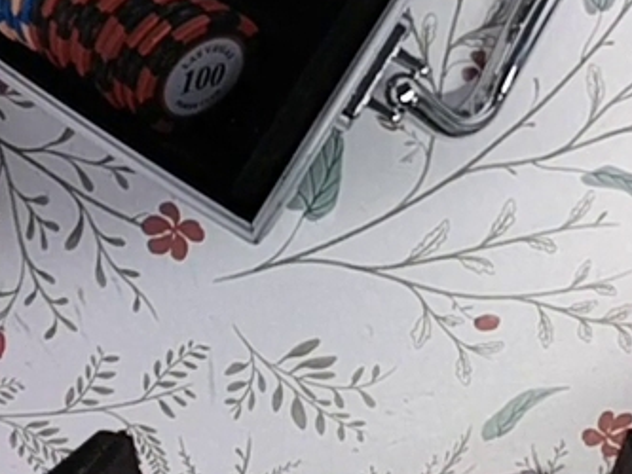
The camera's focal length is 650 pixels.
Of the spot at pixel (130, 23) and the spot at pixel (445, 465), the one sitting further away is the spot at pixel (445, 465).
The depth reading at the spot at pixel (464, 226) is 0.196 meters.
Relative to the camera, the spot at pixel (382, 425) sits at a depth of 0.207 meters.
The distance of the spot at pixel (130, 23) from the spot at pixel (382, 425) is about 0.144 meters.
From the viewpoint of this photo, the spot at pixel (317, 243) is 0.199 meters away.
